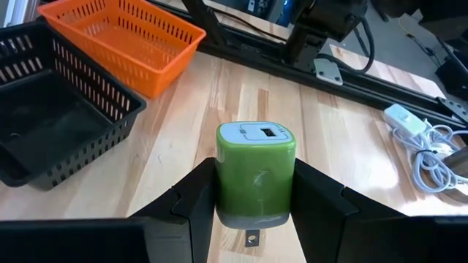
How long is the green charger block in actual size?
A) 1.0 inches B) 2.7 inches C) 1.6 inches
C

